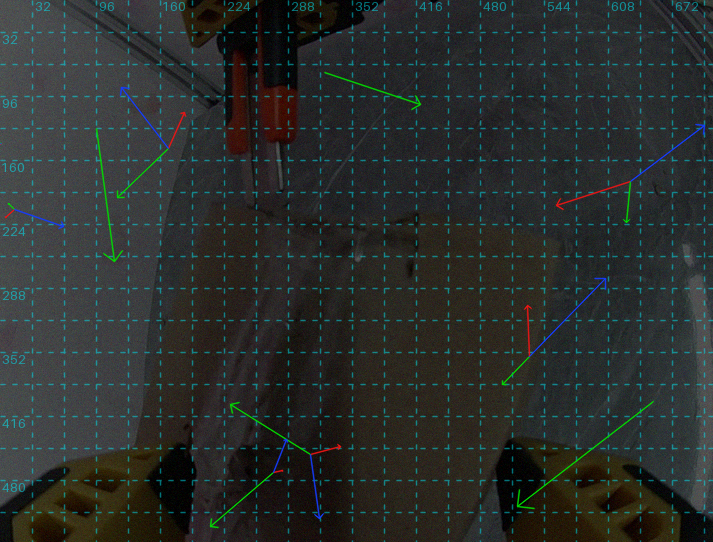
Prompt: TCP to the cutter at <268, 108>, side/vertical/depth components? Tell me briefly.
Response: 3 centimetres to the left, 8 centimetres up and 8 centimetres forward from the fingertips.

